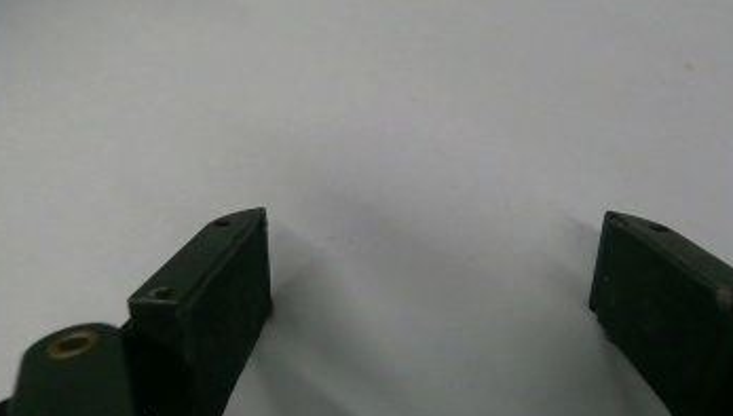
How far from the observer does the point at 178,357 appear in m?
0.064

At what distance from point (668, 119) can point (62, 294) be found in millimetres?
162

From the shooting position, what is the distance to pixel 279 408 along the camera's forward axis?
94 millimetres

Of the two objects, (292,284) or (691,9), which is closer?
(292,284)

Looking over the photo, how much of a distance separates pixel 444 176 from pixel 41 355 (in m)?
0.090

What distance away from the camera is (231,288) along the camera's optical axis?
0.247 feet

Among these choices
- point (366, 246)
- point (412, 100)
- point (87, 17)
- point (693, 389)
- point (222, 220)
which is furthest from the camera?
point (87, 17)

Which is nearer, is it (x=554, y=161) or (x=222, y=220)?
(x=222, y=220)

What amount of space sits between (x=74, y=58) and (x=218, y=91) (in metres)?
0.051

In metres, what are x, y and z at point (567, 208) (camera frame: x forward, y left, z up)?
(0.112, -0.050, 0.000)

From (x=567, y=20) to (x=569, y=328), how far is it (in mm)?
100

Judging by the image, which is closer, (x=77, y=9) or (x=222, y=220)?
(x=222, y=220)

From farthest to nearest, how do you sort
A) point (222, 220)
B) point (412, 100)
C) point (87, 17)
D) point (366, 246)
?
1. point (87, 17)
2. point (412, 100)
3. point (366, 246)
4. point (222, 220)

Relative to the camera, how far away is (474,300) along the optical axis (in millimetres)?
103

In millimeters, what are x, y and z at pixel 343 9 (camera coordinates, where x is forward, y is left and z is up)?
(152, 8, 66)

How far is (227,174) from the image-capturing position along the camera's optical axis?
12.2 cm

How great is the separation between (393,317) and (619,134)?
3.15 inches

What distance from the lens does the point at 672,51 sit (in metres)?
0.136

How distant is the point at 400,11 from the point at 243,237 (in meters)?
0.103

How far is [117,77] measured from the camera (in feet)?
0.465

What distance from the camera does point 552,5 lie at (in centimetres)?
14.8

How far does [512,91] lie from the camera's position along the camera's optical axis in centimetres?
13.1

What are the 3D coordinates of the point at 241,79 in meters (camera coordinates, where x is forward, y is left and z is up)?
(0.138, 0.037, 0.039)
